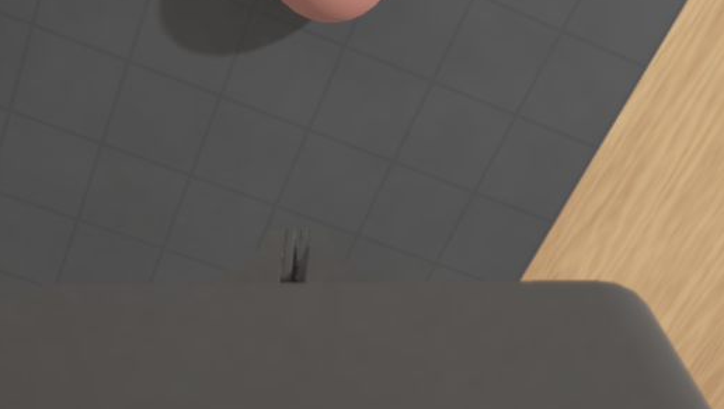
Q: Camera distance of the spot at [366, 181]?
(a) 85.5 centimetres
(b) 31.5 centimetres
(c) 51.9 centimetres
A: c
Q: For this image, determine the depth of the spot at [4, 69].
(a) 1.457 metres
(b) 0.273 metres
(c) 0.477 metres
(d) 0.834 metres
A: c
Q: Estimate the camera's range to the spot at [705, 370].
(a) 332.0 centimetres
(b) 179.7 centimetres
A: b
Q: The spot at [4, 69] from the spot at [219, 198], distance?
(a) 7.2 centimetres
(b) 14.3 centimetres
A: b
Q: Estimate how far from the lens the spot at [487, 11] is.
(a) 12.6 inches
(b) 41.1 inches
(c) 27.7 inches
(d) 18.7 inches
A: d
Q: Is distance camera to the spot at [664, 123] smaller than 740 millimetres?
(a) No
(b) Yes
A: a
